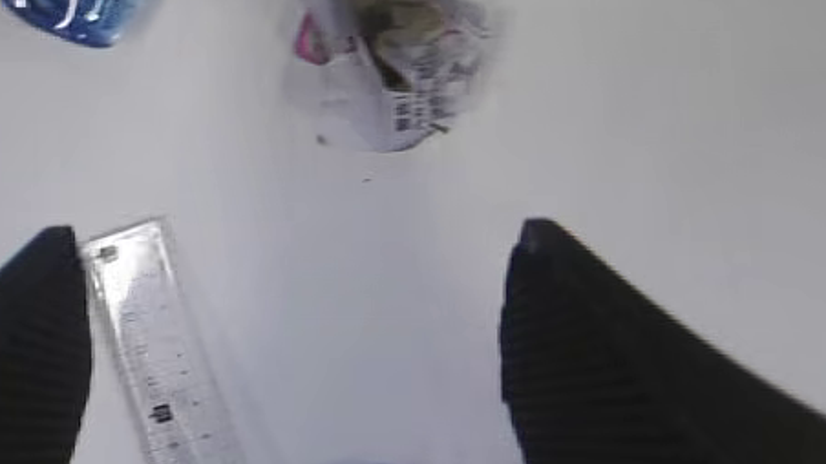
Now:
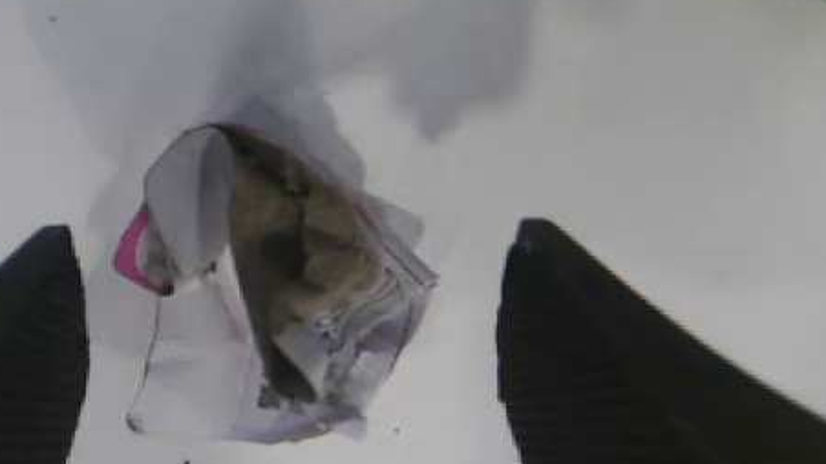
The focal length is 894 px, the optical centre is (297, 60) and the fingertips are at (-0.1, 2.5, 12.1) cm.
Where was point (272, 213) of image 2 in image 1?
out of view
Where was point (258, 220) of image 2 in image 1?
out of view
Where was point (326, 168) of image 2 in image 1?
out of view
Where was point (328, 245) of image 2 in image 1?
[404, 6]
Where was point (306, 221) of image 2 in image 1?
out of view
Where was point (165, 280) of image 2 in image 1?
[324, 56]
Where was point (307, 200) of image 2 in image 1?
out of view
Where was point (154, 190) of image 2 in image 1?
out of view
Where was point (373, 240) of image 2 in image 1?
[437, 4]
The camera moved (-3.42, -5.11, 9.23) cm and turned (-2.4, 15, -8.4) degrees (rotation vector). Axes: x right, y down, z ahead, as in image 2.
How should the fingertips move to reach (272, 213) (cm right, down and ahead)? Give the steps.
Same point in image 1: out of view, so can't triangulate
Estimated depth ≈ 13.0 cm
Right of the camera = (x - centre x) × depth / focal length = (272 - 297) × 13.0 / 894 = -0.4 cm
Down from the camera = (y - centre y) × depth / focal length = (213 - 60) × 13.0 / 894 = 2.2 cm
Offset = (right, down, depth) - fingertips = (-0.4, 2.2, 13.0) - (-0.1, 2.5, 12.1) = (-0.3, -0.3, 0.9) cm
Between the fingers? maybe
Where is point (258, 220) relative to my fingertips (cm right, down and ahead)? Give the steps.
Same point in image 1: out of view, so can't triangulate
Estimated depth ≈ 13.0 cm
Right of the camera = (x - centre x) × depth / focal length = (258 - 297) × 13.0 / 894 = -0.6 cm
Down from the camera = (y - centre y) × depth / focal length = (220 - 60) × 13.0 / 894 = 2.3 cm
Offset = (right, down, depth) - fingertips = (-0.6, 2.3, 13.0) - (-0.1, 2.5, 12.1) = (-0.5, -0.2, 0.9) cm
Between the fingers? maybe
